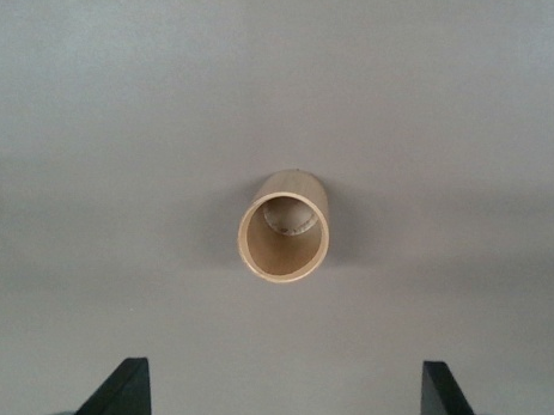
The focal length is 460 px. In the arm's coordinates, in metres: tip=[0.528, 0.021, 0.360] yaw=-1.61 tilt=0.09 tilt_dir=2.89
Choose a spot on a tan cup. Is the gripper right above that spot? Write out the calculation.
Tan cup: at (285, 224)
Spot straight below the gripper: (314, 190)
Offset right in the image ≈ -0.033 m
Offset up in the image ≈ -0.037 m
Image right, in the arm's axes = (cos(yaw), sin(yaw)) = (cos(-1.61), sin(-1.61)) = (-0.039, -0.999)
Image up, in the arm's axes = (-sin(yaw), cos(yaw)) = (0.999, -0.039)
Move = offset right × image right + offset up × image up = -0.033 × (-0.039, -0.999) + (-0.037) × (0.999, -0.039) = (-0.036, 0.034) m
New position = tip + move = (0.528, 0.021) + (-0.036, 0.034) = (0.492, 0.055) m
Distance to move = √((-0.036)² + 0.034²) = 0.050 m
Lined up (within 0.02 m)? 0.050 ≥ 0.02, so no
